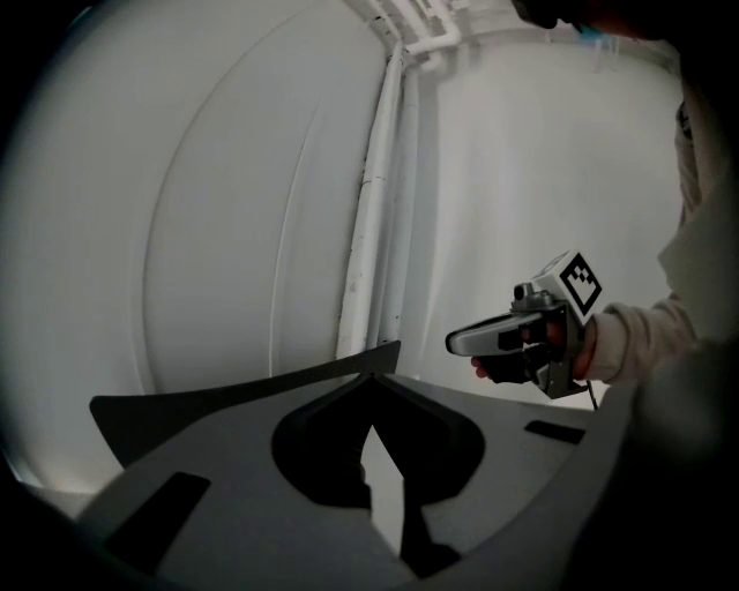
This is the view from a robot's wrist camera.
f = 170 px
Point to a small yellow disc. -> This photo doesn't show any small yellow disc.
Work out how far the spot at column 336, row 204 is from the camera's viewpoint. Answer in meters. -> From where the picture was taken, the spot at column 336, row 204 is about 0.495 m away.
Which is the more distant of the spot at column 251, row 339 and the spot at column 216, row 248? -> Between the spot at column 251, row 339 and the spot at column 216, row 248, the greater distance from the camera belongs to the spot at column 251, row 339.
